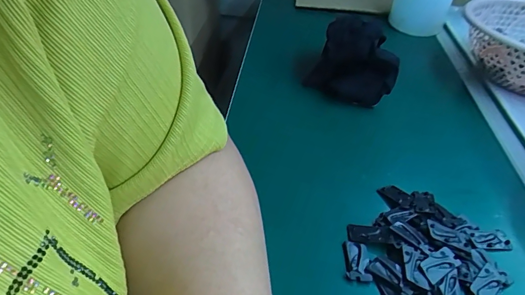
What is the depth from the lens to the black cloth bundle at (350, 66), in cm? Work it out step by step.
Edge pixels: (374, 21), (340, 101)
Real size parallel to the image plane ~ 10.7 cm
Size in pixels = sqrt((374 - 340)**2 + (101 - 21)**2) = 87 px
Focal length ~ 390 px
Depth = focal length * real size / size in pixels = 390 * 10.7 / 87 = 48.0 cm
